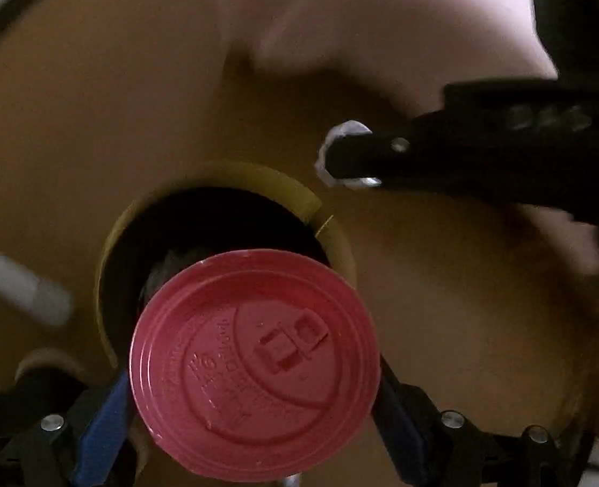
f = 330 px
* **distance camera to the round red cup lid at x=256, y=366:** 10.4 cm.
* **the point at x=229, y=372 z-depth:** 10.2 cm.
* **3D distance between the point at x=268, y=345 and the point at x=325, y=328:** 2.0 cm.
